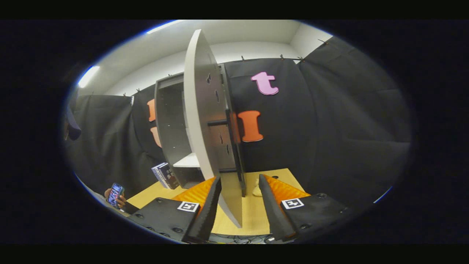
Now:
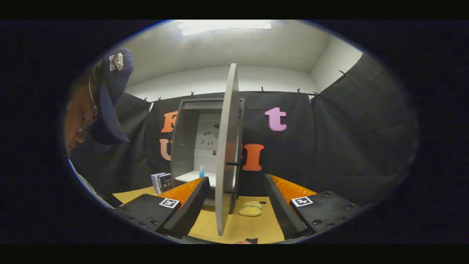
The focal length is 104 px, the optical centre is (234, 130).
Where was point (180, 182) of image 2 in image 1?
[181, 170]
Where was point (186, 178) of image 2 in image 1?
[185, 162]
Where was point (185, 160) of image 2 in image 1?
[178, 143]
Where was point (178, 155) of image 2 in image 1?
[168, 138]
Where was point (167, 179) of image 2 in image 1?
[168, 168]
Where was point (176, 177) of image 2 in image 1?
[175, 164]
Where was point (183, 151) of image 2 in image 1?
[173, 133]
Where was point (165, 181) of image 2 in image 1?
[167, 172]
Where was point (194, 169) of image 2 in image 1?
[191, 152]
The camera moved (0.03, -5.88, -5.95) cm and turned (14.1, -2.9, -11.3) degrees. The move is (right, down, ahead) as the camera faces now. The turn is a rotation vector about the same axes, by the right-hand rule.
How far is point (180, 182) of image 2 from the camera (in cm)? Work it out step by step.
In image 1: (181, 170)
Lens distortion: too large to triangulate
Depth: about 64.4 cm
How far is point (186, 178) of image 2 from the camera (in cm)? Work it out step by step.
In image 1: (185, 162)
Lens distortion: too large to triangulate
Depth: about 66.3 cm
